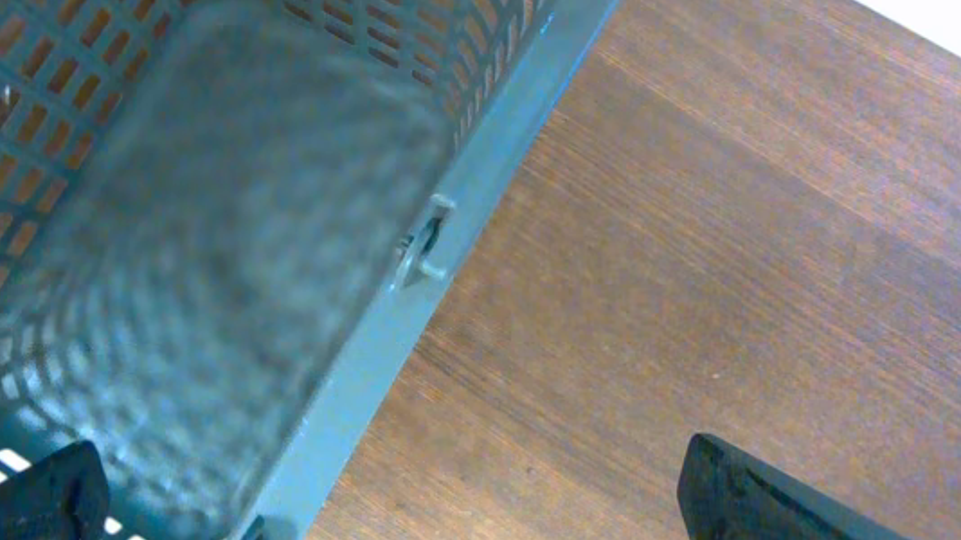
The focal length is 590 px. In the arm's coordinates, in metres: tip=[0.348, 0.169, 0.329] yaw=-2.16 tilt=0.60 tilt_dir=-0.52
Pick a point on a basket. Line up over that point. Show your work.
Basket: at (522, 119)
Going straight down, the gripper lands at: (417, 377)
Gap right in the image: about 0.032 m
Gap up in the image: about 0.082 m
Image right, in the arm's axes = (cos(yaw), sin(yaw)) = (cos(-2.16), sin(-2.16)) = (-0.556, -0.831)
Image up, in the arm's axes = (-sin(yaw), cos(yaw)) = (0.831, -0.556)
Move = gap right * image right + gap up * image up = 0.032 * (-0.556, -0.831) + 0.082 * (0.831, -0.556) = (0.050, -0.072) m
New position = tip + move = (0.348, 0.169) + (0.050, -0.072) = (0.398, 0.097) m
Length of the move = sqrt(0.050^2 + (-0.072)^2) = 0.088 m
Lined up before the move (within 0.02 m)? 0.088 >= 0.02, so no
